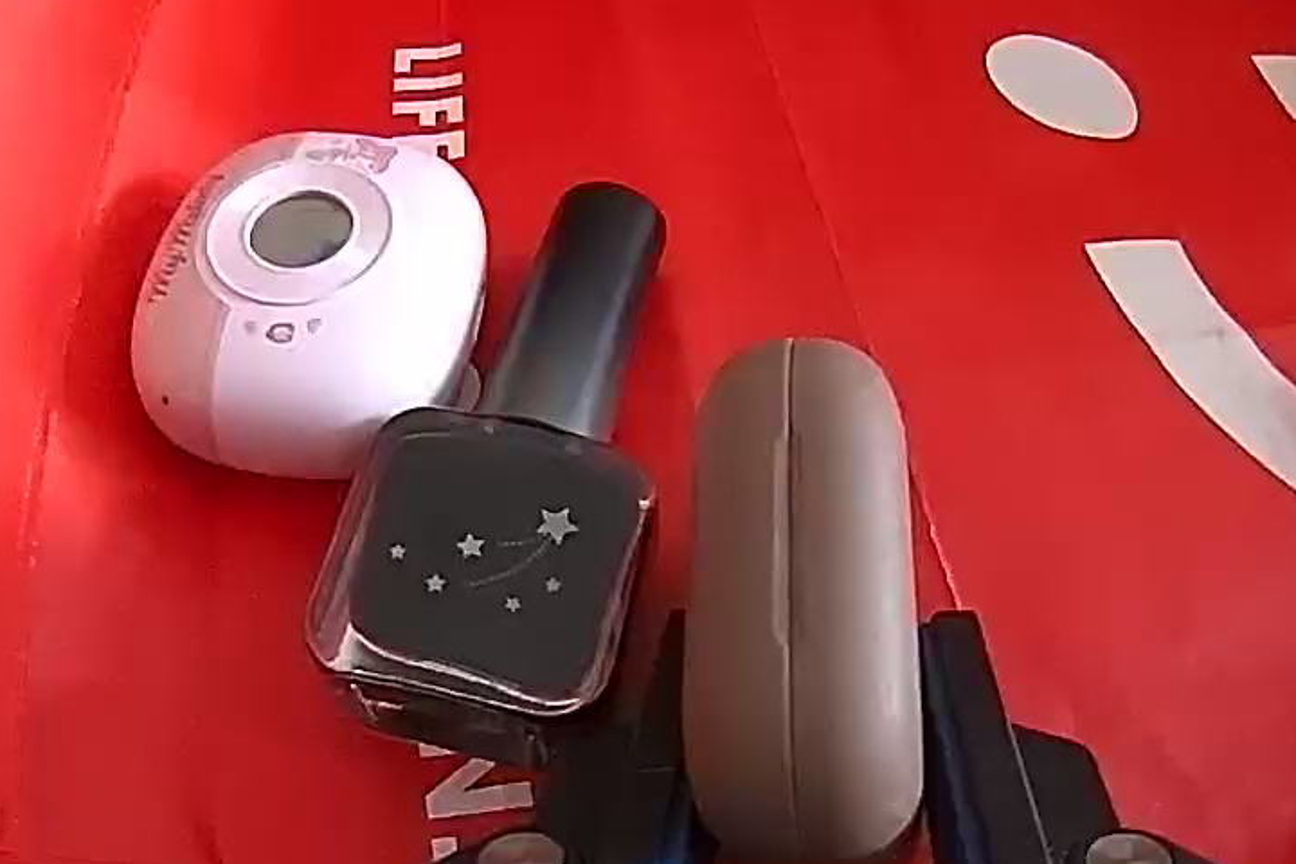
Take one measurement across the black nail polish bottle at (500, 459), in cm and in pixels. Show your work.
Physical size ≈ 3.1 cm
Edge pixels: (383, 430), (652, 497)
Size in pixels = √((652 - 383)² + (497 - 430)²) = 277 px
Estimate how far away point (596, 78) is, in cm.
19.0
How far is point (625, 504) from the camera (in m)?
0.12
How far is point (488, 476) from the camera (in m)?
0.12
